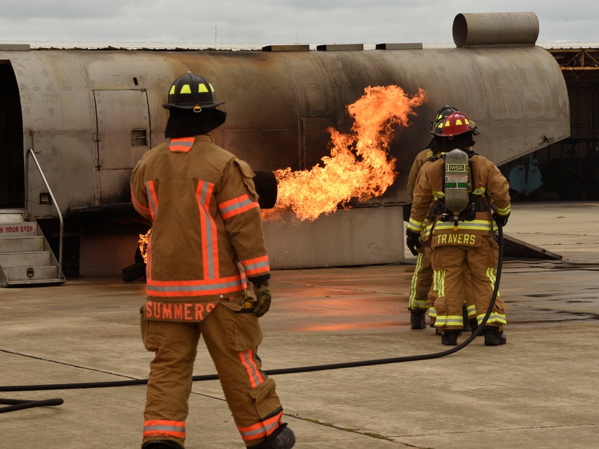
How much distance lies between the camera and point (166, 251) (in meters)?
9.42

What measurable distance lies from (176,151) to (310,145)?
21163 mm

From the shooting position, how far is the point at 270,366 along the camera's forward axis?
46.5 ft

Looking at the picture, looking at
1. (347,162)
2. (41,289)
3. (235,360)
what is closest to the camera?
(235,360)

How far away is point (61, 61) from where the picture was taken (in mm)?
28936

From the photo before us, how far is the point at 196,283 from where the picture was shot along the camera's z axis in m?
9.31

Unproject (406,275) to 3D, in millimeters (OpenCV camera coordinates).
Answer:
(1684, 805, 28489)

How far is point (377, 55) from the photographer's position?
32.4m

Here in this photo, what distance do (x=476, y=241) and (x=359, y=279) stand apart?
38.0 feet

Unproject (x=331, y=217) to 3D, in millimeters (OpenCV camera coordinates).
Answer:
(556, -113, 31126)

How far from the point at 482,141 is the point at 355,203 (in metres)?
2.83

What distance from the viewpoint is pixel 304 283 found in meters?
26.7

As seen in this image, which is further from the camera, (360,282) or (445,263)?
(360,282)

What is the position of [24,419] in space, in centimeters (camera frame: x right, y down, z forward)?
(-169, 120, 1115)

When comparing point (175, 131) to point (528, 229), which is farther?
point (528, 229)

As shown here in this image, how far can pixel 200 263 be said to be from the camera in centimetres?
933

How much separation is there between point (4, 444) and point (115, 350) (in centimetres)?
587

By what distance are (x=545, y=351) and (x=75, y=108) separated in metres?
14.4

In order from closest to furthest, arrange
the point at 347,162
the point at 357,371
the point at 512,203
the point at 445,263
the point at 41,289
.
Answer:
the point at 357,371, the point at 445,263, the point at 41,289, the point at 347,162, the point at 512,203

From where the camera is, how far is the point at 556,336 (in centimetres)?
1662

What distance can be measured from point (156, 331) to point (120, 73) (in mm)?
20166

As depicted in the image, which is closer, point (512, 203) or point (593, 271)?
point (593, 271)

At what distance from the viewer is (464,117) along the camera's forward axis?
1674 cm
